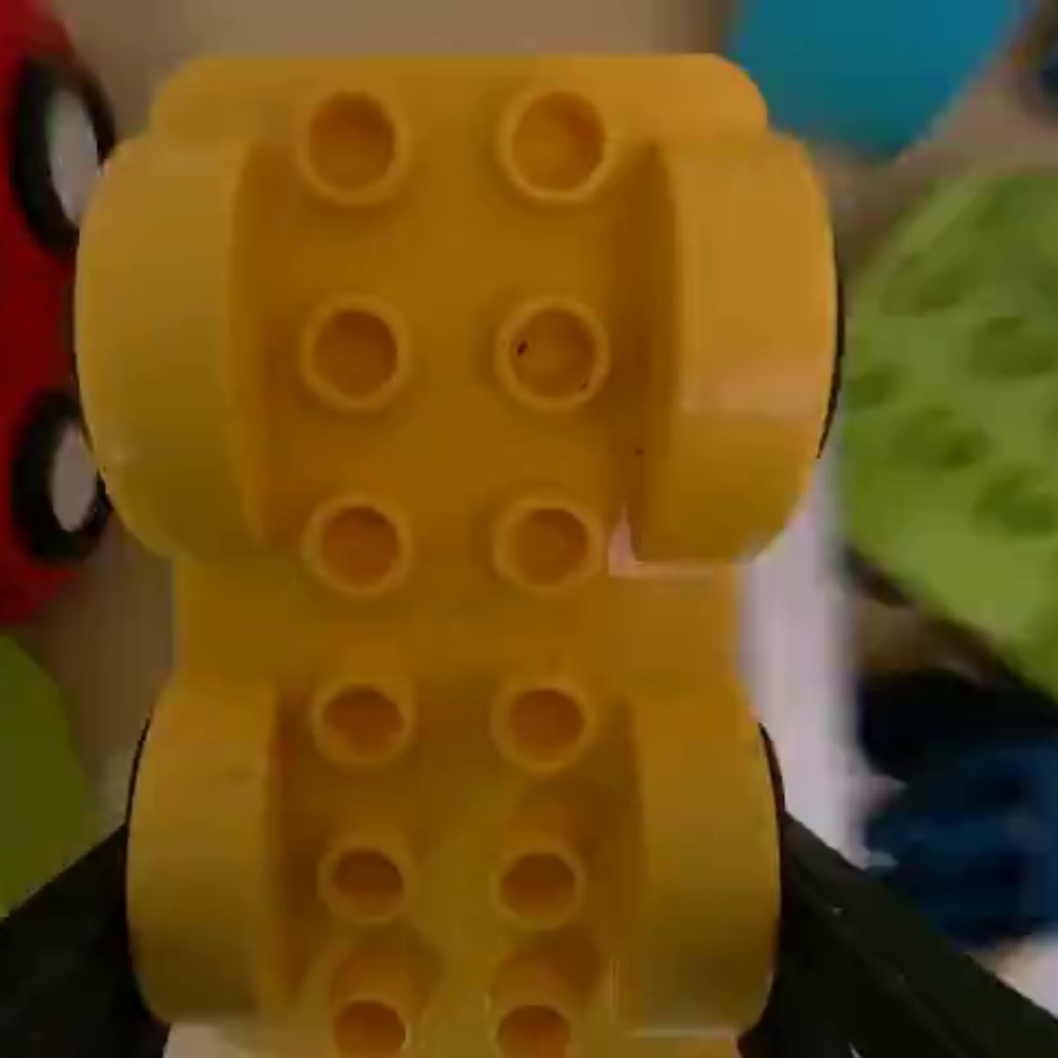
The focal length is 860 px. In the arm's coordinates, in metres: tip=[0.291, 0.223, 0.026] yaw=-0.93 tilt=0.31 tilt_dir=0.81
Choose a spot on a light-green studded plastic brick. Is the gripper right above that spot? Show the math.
Light-green studded plastic brick: at (1030, 441)
Spot straight below the gripper: (455, 849)
Offset right in the image ≈ 0.076 m
Offset up in the image ≈ 0.043 m
Image right, in the arm's axes = (cos(yaw), sin(yaw)) = (cos(-0.93), sin(-0.93)) = (0.598, -0.802)
Image up, in the arm's axes = (-sin(yaw), cos(yaw)) = (0.802, 0.598)
Move = offset right · image right + offset up · image up = 0.076 · (0.598, -0.802) + 0.043 · (0.802, 0.598) = (0.080, -0.035) m
Goal = tip + move = (0.291, 0.223) + (0.080, -0.035) = (0.371, 0.188) m
Length of the move = √(0.080² + (-0.035)²) = 0.087 m
Lined up (within 0.02 m)? 0.087 ≥ 0.02, so no
